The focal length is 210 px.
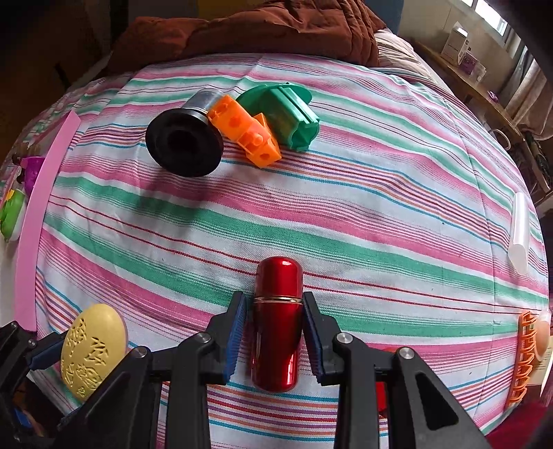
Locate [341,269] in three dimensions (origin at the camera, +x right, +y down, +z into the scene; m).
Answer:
(0.044, 0.018, 0.128)

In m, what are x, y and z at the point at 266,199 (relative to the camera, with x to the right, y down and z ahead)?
(-0.003, -0.029, 0.144)

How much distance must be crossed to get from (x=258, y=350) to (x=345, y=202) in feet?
0.372

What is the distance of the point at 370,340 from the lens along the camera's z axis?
112 mm

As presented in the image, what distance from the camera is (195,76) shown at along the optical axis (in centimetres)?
20.2

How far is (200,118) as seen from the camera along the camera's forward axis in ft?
0.340

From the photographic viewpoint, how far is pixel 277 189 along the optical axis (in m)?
0.146

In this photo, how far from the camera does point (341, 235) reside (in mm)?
136

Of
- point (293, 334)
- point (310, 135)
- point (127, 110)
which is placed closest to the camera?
point (293, 334)

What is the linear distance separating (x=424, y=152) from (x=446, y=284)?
0.141 m

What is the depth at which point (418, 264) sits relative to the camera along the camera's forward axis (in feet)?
0.429

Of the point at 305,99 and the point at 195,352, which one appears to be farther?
the point at 305,99

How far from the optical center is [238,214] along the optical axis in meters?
0.138

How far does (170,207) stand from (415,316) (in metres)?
0.191

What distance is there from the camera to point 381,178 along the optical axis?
15.5cm

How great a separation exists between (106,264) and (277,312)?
12.6 centimetres

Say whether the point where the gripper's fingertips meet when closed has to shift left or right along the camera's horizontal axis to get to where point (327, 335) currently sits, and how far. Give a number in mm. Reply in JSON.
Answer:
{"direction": "right", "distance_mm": 22}

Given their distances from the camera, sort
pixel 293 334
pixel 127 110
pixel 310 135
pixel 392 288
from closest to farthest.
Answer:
pixel 293 334 → pixel 392 288 → pixel 310 135 → pixel 127 110

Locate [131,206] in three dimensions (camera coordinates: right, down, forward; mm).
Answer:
(-108, -27, 137)

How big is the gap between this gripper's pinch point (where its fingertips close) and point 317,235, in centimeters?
5.0

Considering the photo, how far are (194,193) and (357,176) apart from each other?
0.125 meters

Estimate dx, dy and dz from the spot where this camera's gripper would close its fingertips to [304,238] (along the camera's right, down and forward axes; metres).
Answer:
(0.019, -0.038, 0.005)

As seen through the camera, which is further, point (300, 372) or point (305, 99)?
point (305, 99)

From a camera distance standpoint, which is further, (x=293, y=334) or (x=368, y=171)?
(x=368, y=171)

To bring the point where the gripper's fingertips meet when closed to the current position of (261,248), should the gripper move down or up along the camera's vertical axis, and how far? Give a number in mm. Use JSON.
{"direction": "up", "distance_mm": 32}

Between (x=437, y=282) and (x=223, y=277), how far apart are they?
157 mm

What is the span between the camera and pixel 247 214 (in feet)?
0.454
